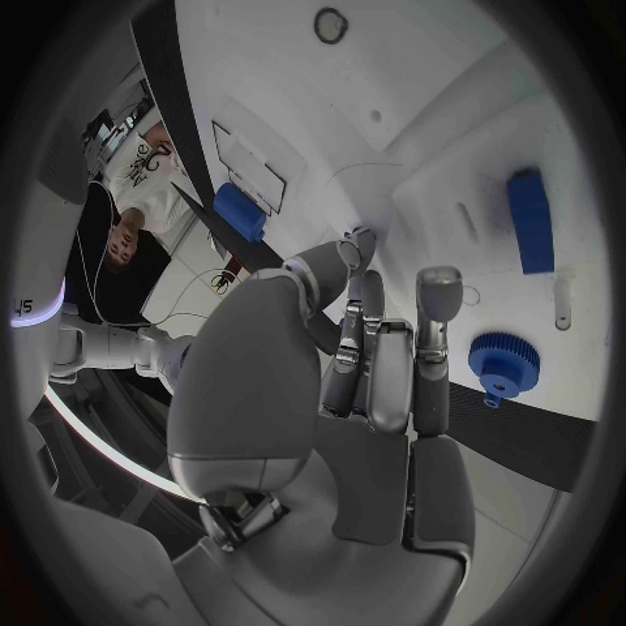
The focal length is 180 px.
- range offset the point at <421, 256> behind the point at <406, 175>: 27 mm
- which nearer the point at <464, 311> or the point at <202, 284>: the point at <464, 311>
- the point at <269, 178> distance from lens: 102 mm
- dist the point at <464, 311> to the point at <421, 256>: 45 mm
